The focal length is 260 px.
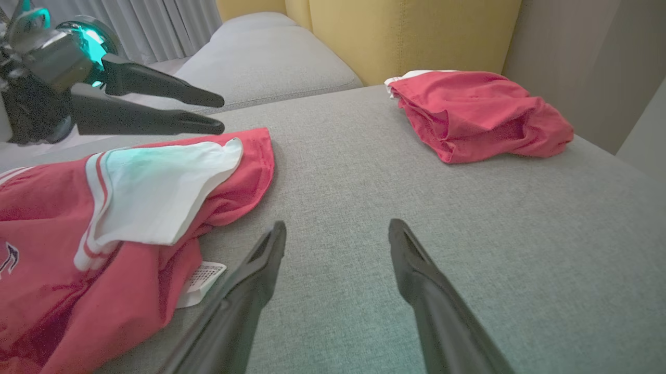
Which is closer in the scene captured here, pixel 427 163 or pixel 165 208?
pixel 165 208

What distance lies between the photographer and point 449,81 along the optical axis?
28.1cm

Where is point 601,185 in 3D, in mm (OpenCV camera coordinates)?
(235, -20, 215)

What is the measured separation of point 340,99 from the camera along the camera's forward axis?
387 mm

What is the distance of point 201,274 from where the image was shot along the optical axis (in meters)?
0.172

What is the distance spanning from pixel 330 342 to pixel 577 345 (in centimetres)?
13.6

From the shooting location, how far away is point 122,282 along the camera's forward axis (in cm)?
13.6

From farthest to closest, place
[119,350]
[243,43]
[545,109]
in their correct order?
[243,43]
[545,109]
[119,350]

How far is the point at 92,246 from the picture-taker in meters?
0.147

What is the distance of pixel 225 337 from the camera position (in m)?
0.061

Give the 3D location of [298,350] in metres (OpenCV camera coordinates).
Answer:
(-0.019, 0.079, 0.141)

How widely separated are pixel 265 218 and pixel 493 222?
0.175 metres

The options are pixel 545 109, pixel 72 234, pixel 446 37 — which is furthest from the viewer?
pixel 446 37

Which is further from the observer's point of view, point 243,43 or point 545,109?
point 243,43

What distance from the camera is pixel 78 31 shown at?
171 millimetres

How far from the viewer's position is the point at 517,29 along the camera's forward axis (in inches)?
22.15

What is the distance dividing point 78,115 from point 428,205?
234mm

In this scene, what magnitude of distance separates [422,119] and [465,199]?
101mm

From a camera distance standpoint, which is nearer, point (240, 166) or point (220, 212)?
point (220, 212)

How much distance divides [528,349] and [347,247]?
117 mm

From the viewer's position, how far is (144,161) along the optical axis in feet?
0.648

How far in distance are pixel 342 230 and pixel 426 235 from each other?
62mm

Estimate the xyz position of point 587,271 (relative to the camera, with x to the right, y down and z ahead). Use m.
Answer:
(0.167, 0.042, 0.162)
